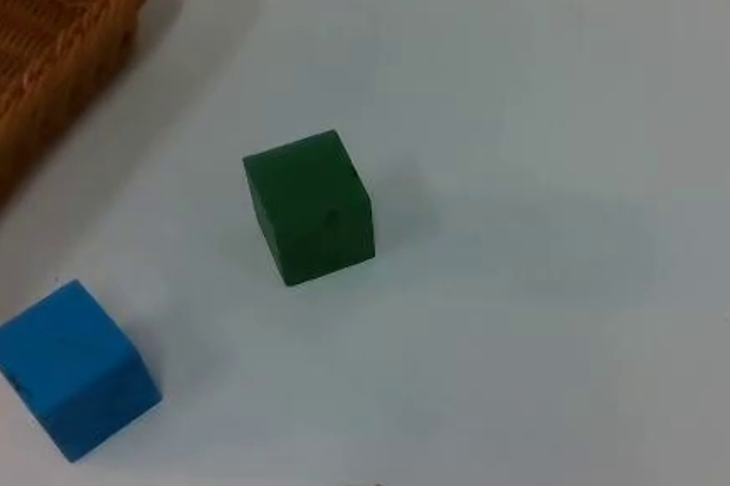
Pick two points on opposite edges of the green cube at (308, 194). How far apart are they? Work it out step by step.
Actual size: about 6.6 cm
Endpoints: (291, 143), (334, 270)
Size in the image = sqrt((334 - 291)^2 + (270 - 143)^2) = 134 px
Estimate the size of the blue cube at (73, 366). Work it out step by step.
Actual size: about 6.7 cm
Endpoints: (30, 306), (118, 430)
Size in the image = sqrt((118 - 30)^2 + (430 - 306)^2) = 152 px
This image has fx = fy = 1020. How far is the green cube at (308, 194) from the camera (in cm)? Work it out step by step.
Depth = focal length * actual size / size in the image = 1020 * 6.6 / 134 = 50.2 cm
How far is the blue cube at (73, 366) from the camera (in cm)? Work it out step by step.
Depth = focal length * actual size / size in the image = 1020 * 6.7 / 152 = 45.0 cm
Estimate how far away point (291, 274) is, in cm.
50.4
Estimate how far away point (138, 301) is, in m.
0.509
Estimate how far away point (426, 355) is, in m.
0.489
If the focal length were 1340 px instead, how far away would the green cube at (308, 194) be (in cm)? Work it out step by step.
Depth = focal length * actual size / size in the image = 1340 * 6.6 / 134 = 66.0 cm
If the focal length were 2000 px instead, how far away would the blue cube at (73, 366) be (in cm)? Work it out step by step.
Depth = focal length * actual size / size in the image = 2000 * 6.7 / 152 = 88.2 cm
